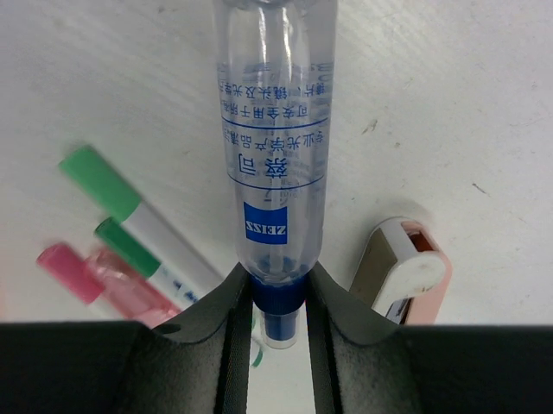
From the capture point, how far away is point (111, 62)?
0.365ft

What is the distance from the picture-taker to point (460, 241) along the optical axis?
0.17 m

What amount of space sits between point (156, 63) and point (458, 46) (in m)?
0.10

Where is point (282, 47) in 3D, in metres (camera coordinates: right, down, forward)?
(0.000, -0.039, 0.080)

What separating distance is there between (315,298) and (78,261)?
0.12 meters

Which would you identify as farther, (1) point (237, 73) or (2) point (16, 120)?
(2) point (16, 120)

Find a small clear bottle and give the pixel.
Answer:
(275, 129)

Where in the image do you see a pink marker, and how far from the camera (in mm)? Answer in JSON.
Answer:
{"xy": [82, 274], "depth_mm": 157}

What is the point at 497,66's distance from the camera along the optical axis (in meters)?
0.12

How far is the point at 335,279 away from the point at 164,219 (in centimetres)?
9.2

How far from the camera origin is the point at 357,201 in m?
0.15

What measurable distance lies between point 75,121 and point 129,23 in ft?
0.13

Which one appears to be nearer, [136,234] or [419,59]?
[419,59]

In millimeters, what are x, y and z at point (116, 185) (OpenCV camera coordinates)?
(-66, -11, 134)

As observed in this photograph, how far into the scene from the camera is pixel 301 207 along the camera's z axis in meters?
0.10

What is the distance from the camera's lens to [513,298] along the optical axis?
20.3 cm

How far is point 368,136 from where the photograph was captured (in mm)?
134

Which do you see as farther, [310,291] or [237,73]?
[310,291]

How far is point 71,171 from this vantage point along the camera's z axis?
0.13 meters
